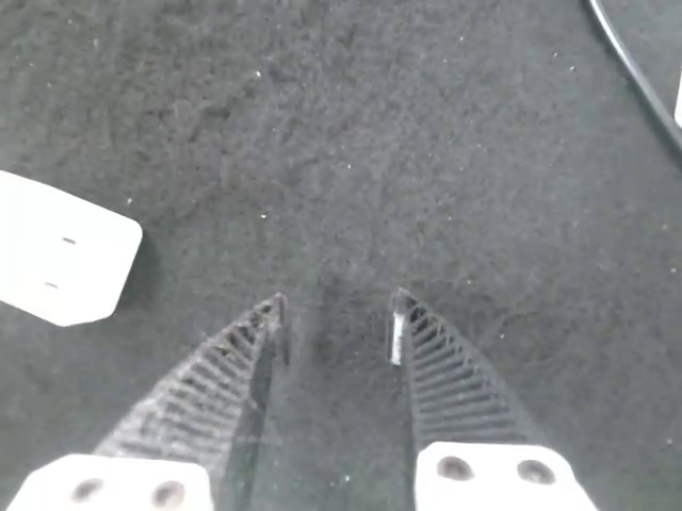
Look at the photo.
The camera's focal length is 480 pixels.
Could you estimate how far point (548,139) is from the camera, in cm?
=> 13.1 cm
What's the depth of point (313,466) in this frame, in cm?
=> 13.3 cm
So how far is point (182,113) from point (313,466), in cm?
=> 10.5 cm
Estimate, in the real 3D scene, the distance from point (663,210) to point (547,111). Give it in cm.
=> 4.0 cm
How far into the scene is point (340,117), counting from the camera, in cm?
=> 13.4 cm
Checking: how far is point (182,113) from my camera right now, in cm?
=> 13.7 cm
